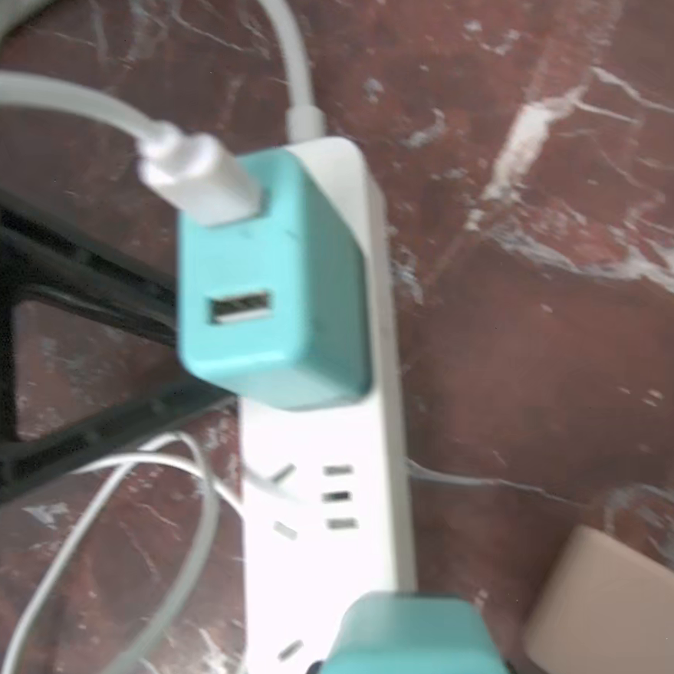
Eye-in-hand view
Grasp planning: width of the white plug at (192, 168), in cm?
Around 1.3 cm, I'd say.
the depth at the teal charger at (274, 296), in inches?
The teal charger at (274, 296) sits about 3.7 in away.
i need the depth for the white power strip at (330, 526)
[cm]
The camera is 13.3 cm from the white power strip at (330, 526).
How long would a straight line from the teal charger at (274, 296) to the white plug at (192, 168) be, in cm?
I get 2.3 cm.
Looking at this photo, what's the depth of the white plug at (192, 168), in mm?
The white plug at (192, 168) sits about 83 mm away.
